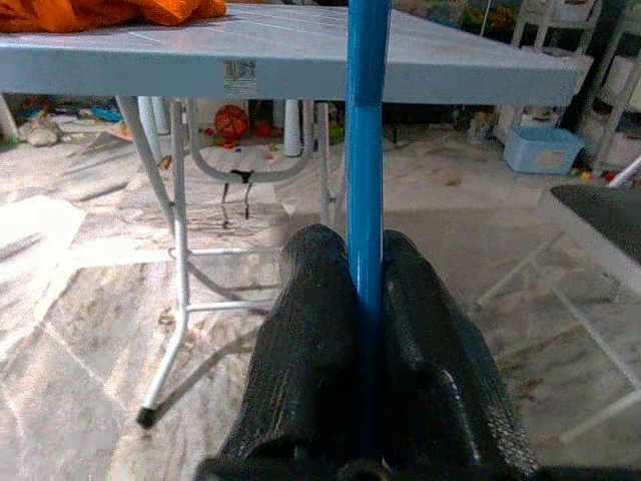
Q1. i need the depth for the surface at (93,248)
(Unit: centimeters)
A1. Roughly 134.3 cm from the viewpoint.

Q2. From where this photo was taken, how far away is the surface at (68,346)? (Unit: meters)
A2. 1.005 m from the camera.

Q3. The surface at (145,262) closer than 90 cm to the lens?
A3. No.

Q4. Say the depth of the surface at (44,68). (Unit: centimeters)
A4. Around 35.8 cm.

